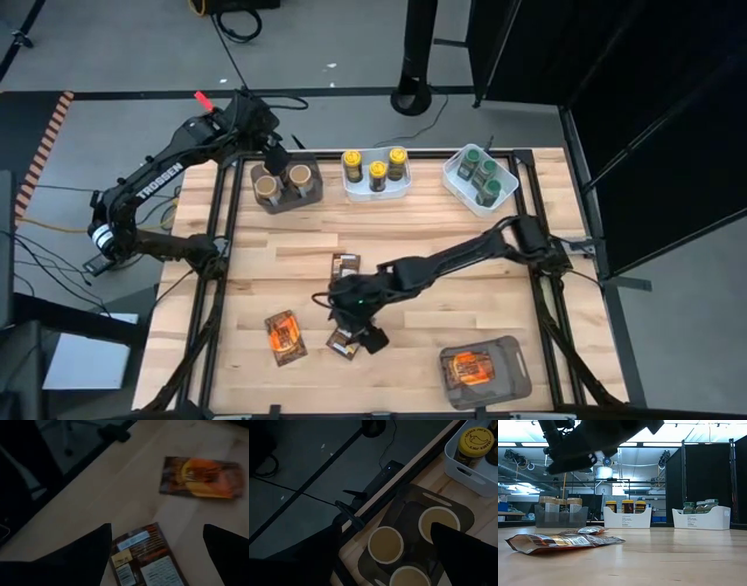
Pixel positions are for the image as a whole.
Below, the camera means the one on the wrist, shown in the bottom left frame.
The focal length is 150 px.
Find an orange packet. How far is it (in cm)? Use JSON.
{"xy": [202, 477], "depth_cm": 23.9}
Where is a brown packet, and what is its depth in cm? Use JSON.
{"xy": [144, 559], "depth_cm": 18.2}
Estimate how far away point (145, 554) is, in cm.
18.5
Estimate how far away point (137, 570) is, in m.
0.176
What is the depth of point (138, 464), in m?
0.270
